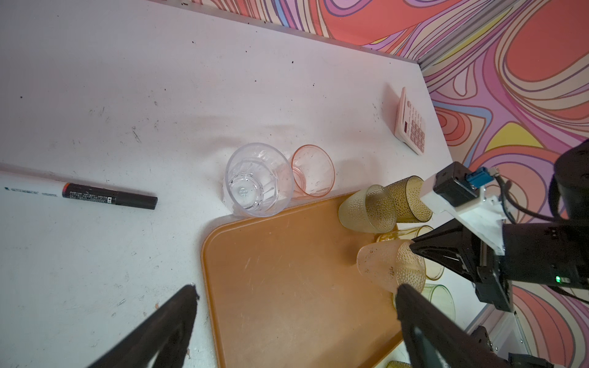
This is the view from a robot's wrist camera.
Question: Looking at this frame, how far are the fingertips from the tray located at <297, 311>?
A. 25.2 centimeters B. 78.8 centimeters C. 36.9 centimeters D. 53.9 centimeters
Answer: A

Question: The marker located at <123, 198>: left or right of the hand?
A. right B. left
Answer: B

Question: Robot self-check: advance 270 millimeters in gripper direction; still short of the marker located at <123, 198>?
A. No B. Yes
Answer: A

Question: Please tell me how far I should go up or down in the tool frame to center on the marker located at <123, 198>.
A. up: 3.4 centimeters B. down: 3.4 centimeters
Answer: B

